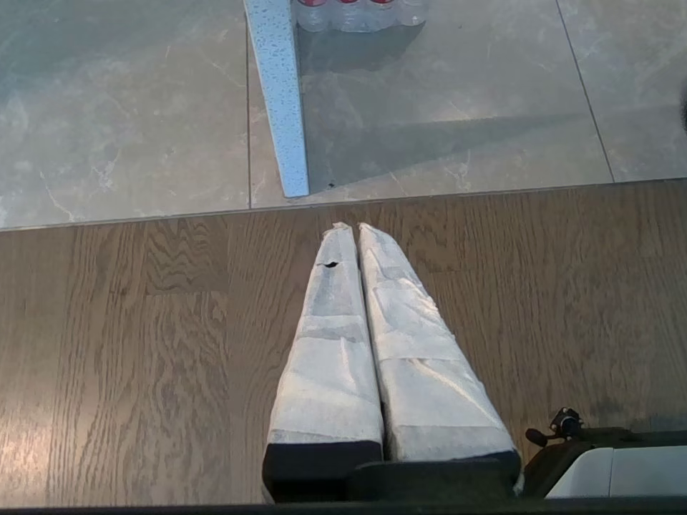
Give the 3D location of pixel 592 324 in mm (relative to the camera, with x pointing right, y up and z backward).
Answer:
(379, -103, -733)

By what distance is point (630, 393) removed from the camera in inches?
27.57

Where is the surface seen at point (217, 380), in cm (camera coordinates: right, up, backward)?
(-18.9, -18.5, -67.8)

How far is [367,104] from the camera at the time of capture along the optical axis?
85.9cm

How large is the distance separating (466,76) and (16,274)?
0.858 m

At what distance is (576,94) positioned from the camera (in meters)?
0.879

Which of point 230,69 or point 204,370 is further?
point 230,69

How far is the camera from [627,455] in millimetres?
446

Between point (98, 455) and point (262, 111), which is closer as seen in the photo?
point (98, 455)

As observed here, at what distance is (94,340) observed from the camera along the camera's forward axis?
2.266ft

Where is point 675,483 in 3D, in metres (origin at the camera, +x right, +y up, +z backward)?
(0.305, -0.209, -0.443)

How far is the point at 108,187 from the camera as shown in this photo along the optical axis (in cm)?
78.1

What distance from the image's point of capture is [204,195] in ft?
2.568

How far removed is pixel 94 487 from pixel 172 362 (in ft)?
0.647

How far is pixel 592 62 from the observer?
90.4 centimetres

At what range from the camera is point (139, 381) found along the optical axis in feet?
2.207

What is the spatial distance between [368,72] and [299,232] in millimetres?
349

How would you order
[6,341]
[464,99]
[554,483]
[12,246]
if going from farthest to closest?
[464,99] > [12,246] > [6,341] > [554,483]

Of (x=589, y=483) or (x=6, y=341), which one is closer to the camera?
(x=589, y=483)

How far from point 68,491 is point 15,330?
0.855ft

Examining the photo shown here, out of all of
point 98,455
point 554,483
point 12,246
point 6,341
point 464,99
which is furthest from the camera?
point 464,99

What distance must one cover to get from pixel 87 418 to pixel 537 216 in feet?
2.530

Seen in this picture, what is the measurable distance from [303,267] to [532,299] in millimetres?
362
